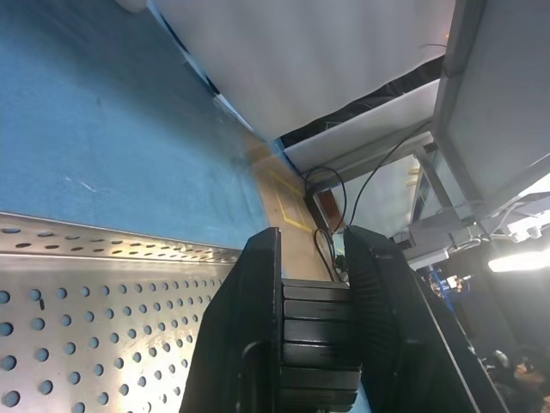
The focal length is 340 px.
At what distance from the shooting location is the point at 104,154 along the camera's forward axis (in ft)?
0.842

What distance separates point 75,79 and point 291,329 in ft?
0.893

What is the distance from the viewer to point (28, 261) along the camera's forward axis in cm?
16.8

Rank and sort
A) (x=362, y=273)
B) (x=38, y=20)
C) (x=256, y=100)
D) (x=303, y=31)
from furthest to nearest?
1. (x=256, y=100)
2. (x=303, y=31)
3. (x=38, y=20)
4. (x=362, y=273)

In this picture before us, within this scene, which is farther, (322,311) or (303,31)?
(303,31)

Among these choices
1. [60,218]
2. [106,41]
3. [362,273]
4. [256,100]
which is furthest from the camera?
[256,100]

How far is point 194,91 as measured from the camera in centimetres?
50.0

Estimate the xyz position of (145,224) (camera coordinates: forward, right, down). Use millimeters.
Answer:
(270, -104, 14)

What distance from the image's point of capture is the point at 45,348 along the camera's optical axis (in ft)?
0.521

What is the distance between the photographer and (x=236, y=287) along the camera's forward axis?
0.073 meters

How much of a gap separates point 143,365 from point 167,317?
41 mm

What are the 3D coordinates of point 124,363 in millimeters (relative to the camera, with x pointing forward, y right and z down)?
(196, -88, 92)

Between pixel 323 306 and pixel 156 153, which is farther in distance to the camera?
pixel 156 153

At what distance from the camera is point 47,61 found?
0.241 metres

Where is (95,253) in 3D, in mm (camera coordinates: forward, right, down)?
(202, -108, 28)

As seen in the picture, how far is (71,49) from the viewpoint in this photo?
272 mm

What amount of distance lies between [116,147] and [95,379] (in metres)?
0.174

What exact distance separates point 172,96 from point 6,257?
0.304m

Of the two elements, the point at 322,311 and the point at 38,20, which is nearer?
the point at 322,311

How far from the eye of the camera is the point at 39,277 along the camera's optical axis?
0.170 m

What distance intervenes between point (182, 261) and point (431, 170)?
980mm

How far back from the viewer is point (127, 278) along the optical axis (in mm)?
225

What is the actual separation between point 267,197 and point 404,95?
480 mm
